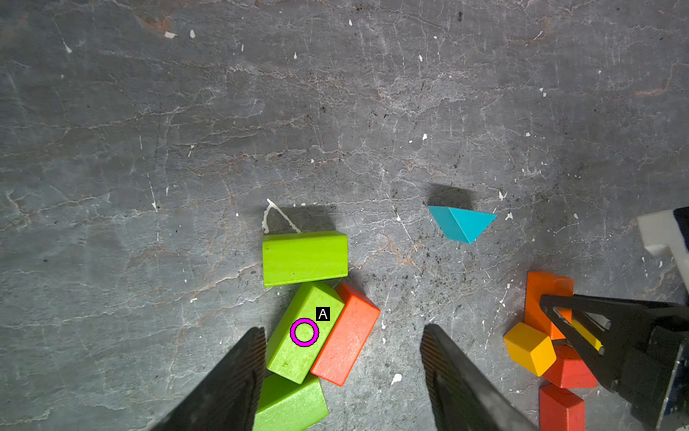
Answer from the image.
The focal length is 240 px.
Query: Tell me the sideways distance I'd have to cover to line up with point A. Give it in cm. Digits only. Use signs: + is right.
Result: -2.8
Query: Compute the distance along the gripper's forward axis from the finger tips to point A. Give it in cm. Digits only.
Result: 5.3
